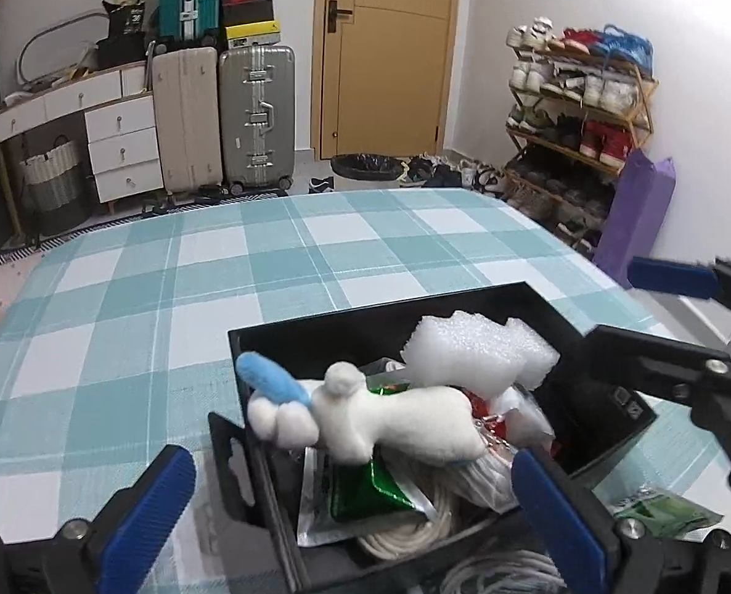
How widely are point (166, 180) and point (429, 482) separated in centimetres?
183.8

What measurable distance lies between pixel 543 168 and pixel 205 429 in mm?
1763

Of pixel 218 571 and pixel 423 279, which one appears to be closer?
pixel 218 571

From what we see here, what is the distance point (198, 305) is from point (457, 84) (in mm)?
2554

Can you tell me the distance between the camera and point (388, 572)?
0.295ft

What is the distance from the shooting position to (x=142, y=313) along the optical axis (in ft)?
0.928

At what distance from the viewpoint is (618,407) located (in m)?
0.156

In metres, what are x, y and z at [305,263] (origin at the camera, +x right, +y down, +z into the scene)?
(-0.058, -0.033, 0.363)

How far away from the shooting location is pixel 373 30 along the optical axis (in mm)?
1885

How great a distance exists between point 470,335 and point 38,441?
272mm

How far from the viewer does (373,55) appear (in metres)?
1.986

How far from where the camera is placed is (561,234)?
1456 millimetres

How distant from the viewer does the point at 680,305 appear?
112.0 cm

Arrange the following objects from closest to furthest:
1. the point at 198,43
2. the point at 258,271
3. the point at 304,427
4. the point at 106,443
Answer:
the point at 304,427 → the point at 106,443 → the point at 258,271 → the point at 198,43

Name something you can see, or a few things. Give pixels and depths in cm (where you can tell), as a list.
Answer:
- green packet (665, 511)
- black bin (542, 310): 20.7 cm
- white plush toy (388, 427): 13.4 cm
- checked bench (123, 322): 27.1 cm
- white foam block (481, 353): 15.3 cm

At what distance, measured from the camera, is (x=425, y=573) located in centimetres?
11.5

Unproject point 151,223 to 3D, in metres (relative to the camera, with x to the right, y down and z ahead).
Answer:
(-0.278, -0.103, 0.435)

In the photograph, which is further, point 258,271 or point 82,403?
point 258,271
